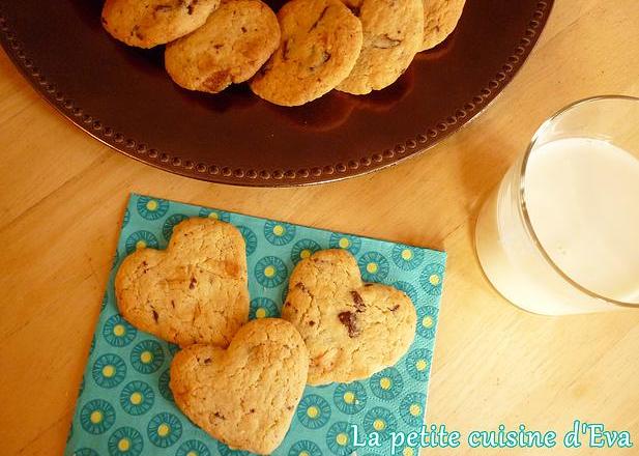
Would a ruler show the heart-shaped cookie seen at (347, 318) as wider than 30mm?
yes
